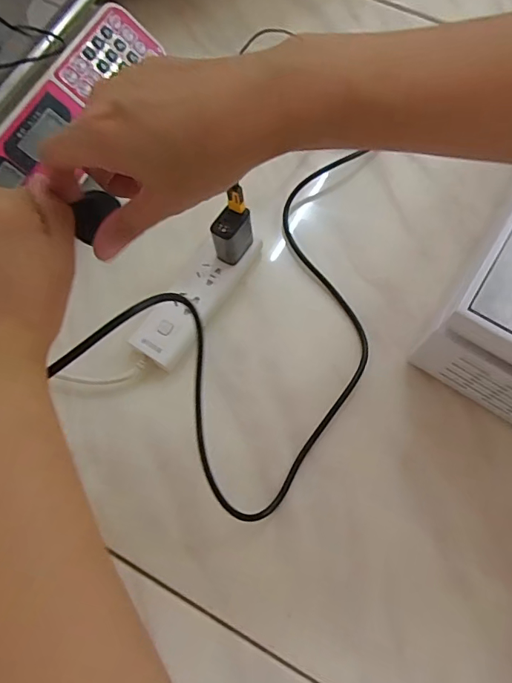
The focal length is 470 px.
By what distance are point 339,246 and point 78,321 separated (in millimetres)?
298

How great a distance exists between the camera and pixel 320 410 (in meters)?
0.48

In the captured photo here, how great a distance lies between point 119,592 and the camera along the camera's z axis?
0.19m

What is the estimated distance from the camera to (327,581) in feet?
1.41

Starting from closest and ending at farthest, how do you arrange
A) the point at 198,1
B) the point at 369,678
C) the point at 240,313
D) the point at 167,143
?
the point at 167,143
the point at 369,678
the point at 240,313
the point at 198,1

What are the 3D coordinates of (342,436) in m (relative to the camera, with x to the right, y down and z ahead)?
(0.088, 0.097, 0.476)

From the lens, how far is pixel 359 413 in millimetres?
482

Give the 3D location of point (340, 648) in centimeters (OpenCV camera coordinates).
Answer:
(7.4, 26.9, 40.9)

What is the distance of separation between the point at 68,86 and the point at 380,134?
0.45 m

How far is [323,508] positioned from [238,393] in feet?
0.46

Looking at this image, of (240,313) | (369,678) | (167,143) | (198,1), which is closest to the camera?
(167,143)

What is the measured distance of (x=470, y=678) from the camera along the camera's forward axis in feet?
1.33

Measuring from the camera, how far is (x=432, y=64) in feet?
0.64

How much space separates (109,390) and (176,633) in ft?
0.76

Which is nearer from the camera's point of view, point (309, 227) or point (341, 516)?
point (341, 516)

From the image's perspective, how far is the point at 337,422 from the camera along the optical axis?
480mm

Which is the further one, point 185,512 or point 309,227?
point 309,227

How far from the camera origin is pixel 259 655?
0.41 m

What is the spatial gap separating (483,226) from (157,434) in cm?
42.1

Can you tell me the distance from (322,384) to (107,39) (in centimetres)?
46.8

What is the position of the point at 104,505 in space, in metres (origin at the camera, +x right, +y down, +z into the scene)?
(-0.147, 0.158, 0.452)

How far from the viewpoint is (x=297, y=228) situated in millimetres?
531
